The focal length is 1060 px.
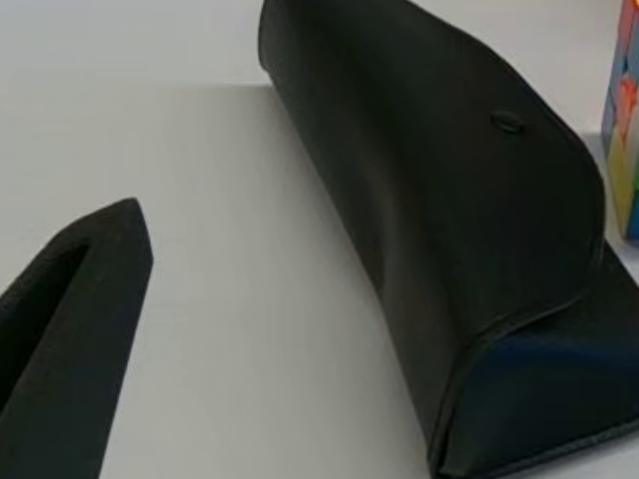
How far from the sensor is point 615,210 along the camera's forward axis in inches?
11.71

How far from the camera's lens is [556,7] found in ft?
1.304

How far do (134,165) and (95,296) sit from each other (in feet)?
0.730

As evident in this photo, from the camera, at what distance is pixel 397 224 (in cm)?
25.3

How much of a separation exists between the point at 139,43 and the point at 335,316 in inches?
6.05

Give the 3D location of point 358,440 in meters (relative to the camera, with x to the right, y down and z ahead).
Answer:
(0.010, 0.046, 0.240)

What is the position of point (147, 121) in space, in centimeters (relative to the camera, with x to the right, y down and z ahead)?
(-5.2, -3.7, 34.4)

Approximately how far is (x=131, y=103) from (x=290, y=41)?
62 millimetres

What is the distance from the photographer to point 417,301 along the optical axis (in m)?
0.235

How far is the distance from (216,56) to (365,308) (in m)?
0.136

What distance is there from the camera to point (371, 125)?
27.7cm

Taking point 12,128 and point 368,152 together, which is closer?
point 368,152

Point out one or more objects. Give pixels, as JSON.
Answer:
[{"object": "flat black soft glasses case", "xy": [466, 218]}]

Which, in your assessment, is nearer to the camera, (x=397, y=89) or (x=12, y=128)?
(x=397, y=89)

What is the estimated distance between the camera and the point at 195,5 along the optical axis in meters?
0.401

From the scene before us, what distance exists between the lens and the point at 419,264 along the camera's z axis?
0.780 ft

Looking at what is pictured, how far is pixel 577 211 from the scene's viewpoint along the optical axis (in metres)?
0.246
